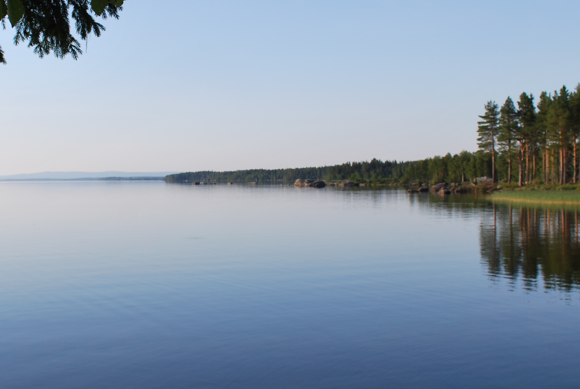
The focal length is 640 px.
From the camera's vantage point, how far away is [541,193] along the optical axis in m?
81.7

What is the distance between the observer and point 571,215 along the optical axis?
189ft

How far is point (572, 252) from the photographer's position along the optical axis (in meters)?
30.3

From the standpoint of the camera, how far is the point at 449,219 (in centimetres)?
5177

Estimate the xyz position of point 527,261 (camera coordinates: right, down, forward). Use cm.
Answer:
(903, 248, 2712)

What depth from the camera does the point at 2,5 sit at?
9.21 feet

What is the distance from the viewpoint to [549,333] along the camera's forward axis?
14.8 metres

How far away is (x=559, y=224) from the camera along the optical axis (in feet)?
156

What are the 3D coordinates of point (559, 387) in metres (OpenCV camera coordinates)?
(4.07, 2.94, 11.10)

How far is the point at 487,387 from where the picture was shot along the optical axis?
11.0m

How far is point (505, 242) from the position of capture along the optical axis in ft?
112

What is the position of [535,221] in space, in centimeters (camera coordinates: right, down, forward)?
(1718, 173, 4969)
